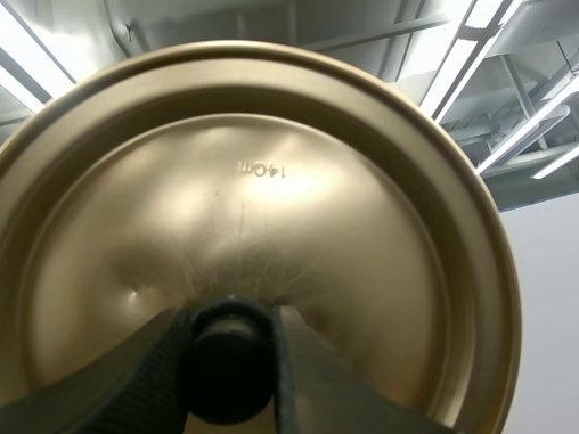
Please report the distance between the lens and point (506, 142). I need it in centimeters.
386.2 cm from the camera.
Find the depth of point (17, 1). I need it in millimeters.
I'd say 1731 mm.
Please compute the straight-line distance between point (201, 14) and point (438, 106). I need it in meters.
Best guess: 1.447 m.
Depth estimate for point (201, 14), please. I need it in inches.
Roughly 74.0 in from the viewpoint.
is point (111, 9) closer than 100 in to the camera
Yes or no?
Yes
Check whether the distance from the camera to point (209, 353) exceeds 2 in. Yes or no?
Yes
